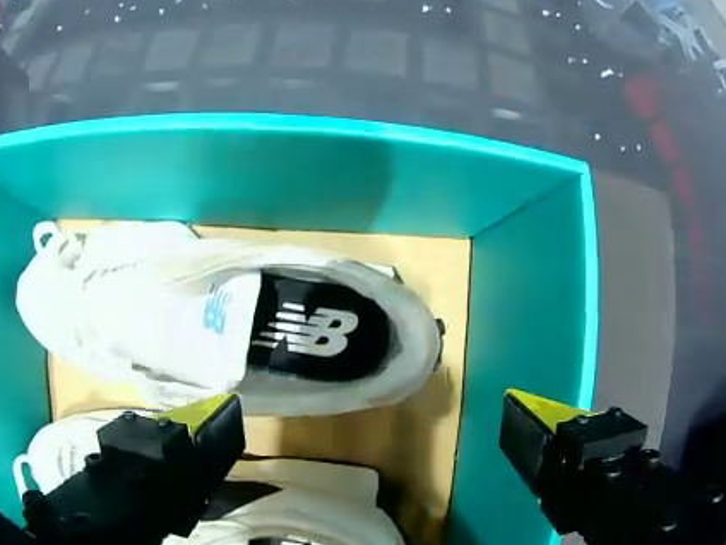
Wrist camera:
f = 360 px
the surface at (615, 124)-the surface at (98, 89) closer to camera: The surface at (98, 89).
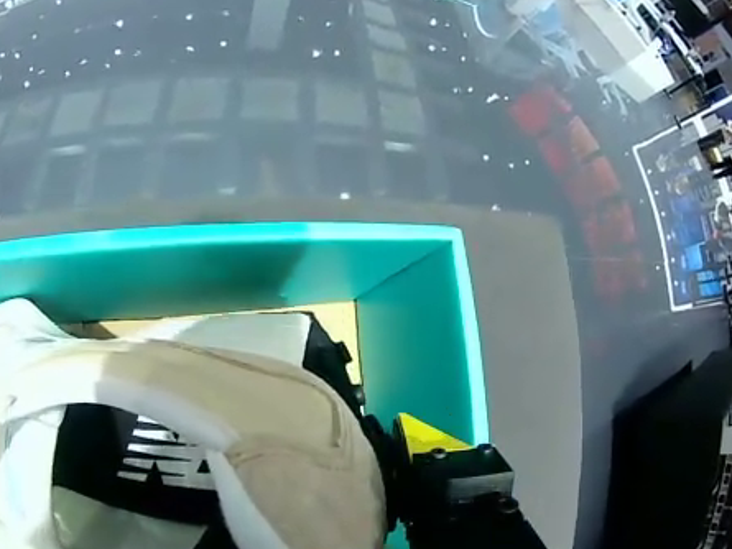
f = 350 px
the surface at (287, 114)-the surface at (466, 370) closer to camera: The surface at (466, 370).
